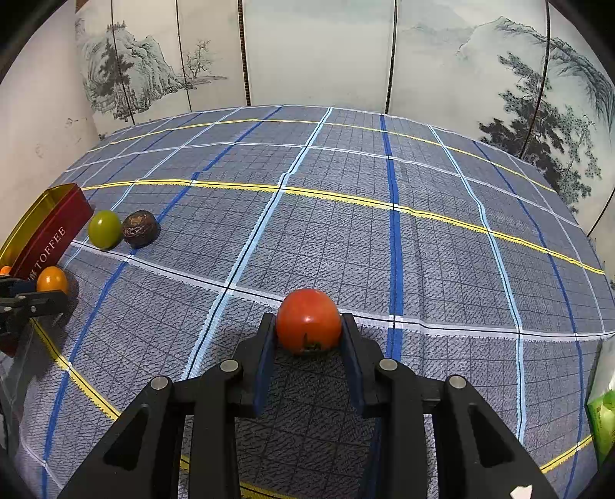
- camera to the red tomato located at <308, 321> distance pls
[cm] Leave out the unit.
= 10.0
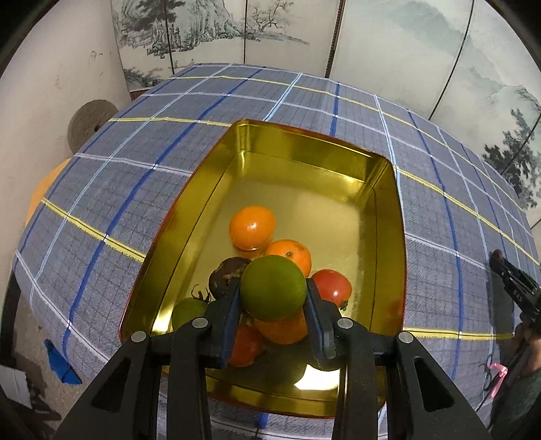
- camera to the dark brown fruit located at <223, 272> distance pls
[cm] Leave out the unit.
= 14.2
